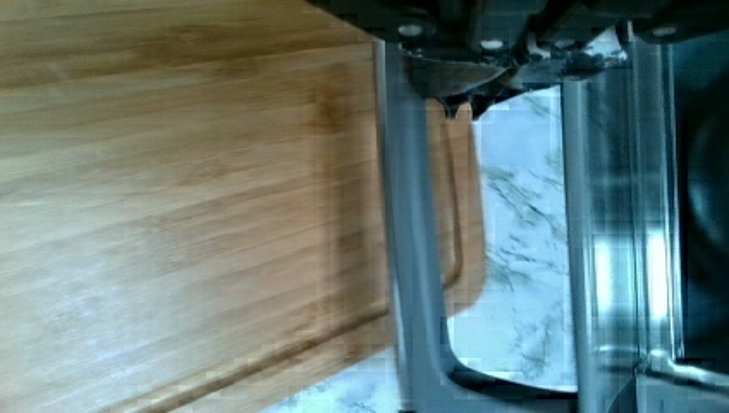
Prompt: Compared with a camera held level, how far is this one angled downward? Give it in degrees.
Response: 61°.

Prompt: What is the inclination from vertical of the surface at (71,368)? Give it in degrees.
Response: 88°.

